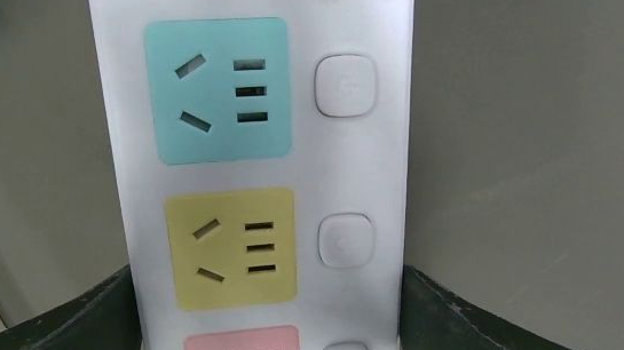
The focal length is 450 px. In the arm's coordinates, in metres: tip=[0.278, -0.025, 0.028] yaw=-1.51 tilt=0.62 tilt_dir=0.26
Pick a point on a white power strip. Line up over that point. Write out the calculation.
White power strip: at (254, 52)
Where the gripper would land: (275, 273)
Offset right in the image ≈ -0.002 m
Offset up in the image ≈ 0.068 m
Image right, in the arm's axes = (cos(yaw), sin(yaw)) = (cos(-1.51), sin(-1.51)) = (0.061, -0.998)
Image up, in the arm's axes = (-sin(yaw), cos(yaw)) = (0.998, 0.061)
Move = offset right × image right + offset up × image up = -0.002 × (0.061, -0.998) + 0.068 × (0.998, 0.061) = (0.068, 0.006) m
Goal = tip + move = (0.278, -0.025) + (0.068, 0.006) = (0.346, -0.019) m
Distance to move = √(0.068² + 0.006²) = 0.068 m
Lined up before the move (within 0.02 m)? 0.068 ≥ 0.02, so no
